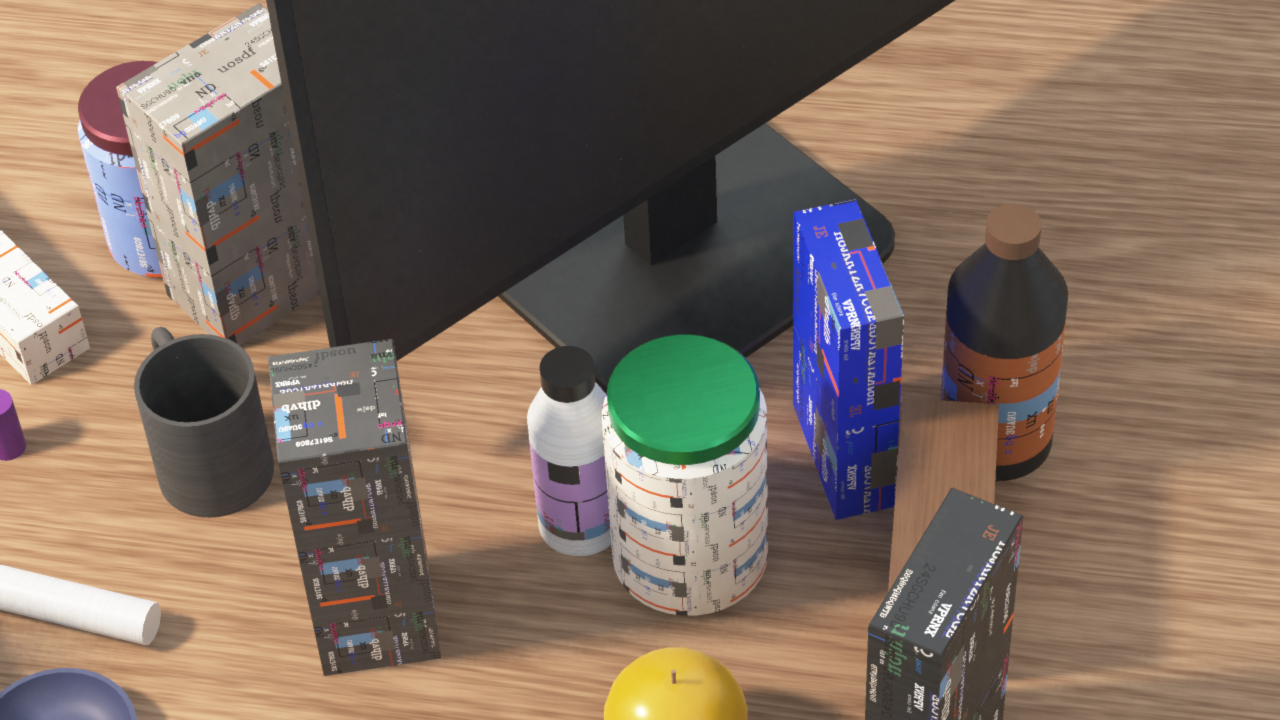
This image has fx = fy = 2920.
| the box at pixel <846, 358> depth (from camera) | 1.6 m |
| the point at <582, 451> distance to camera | 1.6 m |
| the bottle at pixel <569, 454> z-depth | 1.6 m |
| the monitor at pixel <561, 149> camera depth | 1.7 m |
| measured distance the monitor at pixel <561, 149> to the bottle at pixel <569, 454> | 0.2 m |
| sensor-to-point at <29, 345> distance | 1.8 m |
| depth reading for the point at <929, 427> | 1.6 m |
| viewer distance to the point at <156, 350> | 1.7 m |
